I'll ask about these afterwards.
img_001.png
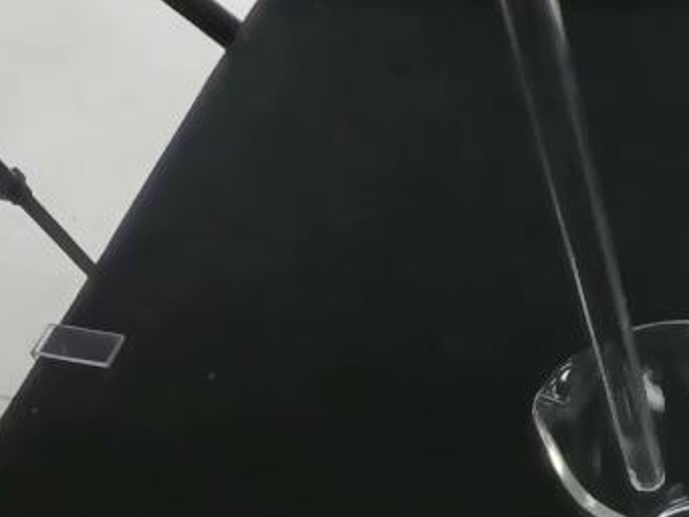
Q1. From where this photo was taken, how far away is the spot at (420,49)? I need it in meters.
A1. Close to 0.635 metres.

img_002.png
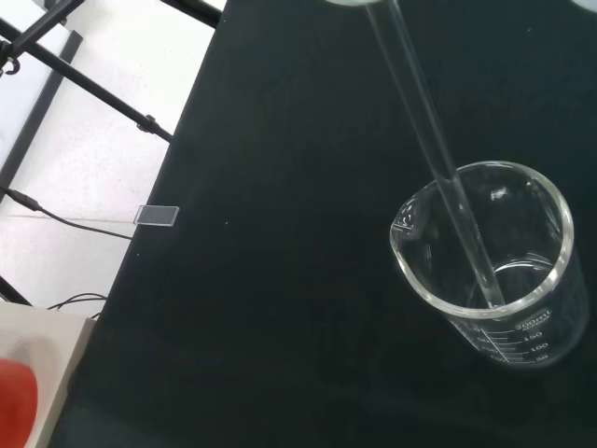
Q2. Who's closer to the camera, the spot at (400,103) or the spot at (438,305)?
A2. The spot at (438,305), I think.

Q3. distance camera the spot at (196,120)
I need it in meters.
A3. 0.516 metres, roughly.

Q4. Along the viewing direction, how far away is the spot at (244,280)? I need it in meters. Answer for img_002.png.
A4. I'd say 0.408 metres.

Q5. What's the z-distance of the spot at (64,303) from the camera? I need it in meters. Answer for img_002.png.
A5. 1.638 metres from the camera.

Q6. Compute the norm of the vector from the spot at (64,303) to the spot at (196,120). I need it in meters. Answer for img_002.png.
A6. Close to 1.302 metres.

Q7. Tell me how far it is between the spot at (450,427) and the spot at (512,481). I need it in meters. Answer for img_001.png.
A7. About 0.036 metres.

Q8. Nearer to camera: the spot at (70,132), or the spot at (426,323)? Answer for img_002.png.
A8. The spot at (426,323), I think.

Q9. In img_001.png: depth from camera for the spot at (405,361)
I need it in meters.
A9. The camera is 0.510 metres from the spot at (405,361).

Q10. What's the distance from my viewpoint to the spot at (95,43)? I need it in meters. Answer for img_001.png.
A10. I'd estimate 2.078 metres.

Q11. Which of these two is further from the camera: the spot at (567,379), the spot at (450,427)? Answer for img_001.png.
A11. The spot at (450,427) lies farther out.

